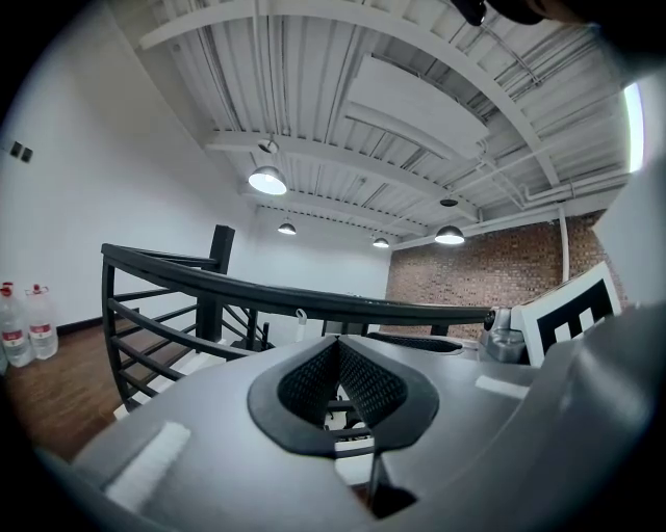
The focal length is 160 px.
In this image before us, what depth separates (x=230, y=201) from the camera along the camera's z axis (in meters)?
3.172

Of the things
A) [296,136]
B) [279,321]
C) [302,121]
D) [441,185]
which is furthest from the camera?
[279,321]

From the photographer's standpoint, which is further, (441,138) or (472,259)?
(472,259)

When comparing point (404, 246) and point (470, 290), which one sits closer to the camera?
point (470, 290)

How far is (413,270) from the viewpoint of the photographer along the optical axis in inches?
196.09

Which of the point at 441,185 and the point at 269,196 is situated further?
the point at 269,196

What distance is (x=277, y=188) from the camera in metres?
1.908

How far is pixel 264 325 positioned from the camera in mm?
3939

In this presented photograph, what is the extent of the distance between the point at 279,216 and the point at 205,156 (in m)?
3.447

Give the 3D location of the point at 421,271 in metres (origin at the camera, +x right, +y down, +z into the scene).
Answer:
(2.782, 0.300, 4.582)

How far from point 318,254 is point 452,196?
4313 millimetres

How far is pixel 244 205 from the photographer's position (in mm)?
3909

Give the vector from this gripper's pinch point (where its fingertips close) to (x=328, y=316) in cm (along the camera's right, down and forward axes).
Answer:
(-2.4, 10.2, 32.4)

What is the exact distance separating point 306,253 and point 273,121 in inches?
163.48

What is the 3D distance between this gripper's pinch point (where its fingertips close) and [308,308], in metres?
0.331

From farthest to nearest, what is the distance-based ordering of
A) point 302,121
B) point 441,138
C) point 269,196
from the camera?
point 269,196
point 302,121
point 441,138

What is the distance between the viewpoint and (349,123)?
1.693 m

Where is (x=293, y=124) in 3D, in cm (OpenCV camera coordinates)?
(-56.9, -197.9, 177.8)

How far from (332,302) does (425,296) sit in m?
4.767

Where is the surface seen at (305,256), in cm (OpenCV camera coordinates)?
(-100.6, -21.9, 548.8)

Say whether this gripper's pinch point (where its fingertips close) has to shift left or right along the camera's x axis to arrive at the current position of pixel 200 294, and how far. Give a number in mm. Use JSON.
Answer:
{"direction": "left", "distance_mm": 399}

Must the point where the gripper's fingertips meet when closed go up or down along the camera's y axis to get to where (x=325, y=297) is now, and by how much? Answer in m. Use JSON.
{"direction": "down", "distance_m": 0.045}

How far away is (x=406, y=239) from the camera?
5733mm

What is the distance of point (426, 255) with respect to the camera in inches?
177.59

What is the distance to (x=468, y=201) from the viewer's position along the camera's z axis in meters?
2.688

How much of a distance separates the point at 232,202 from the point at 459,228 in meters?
5.754

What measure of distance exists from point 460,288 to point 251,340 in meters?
4.680
